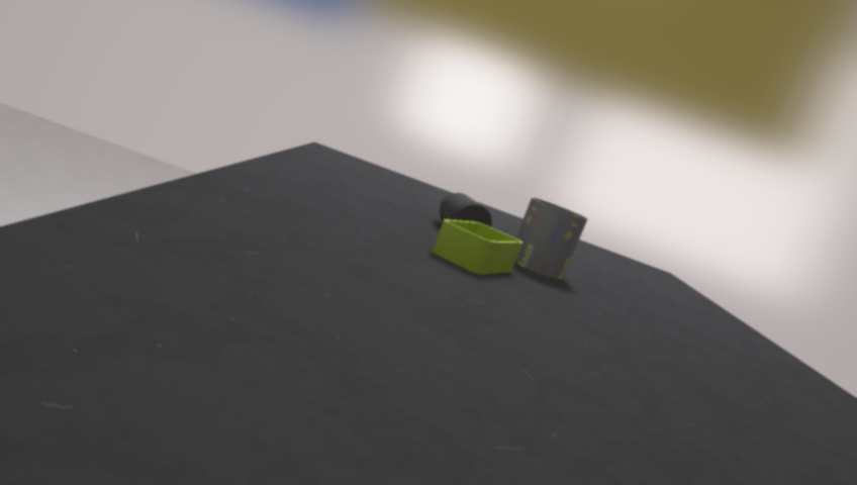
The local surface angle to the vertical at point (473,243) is 0 deg.
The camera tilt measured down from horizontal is 10 deg.
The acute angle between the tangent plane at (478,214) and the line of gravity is 0 deg.
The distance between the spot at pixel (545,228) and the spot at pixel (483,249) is 15.8 cm.
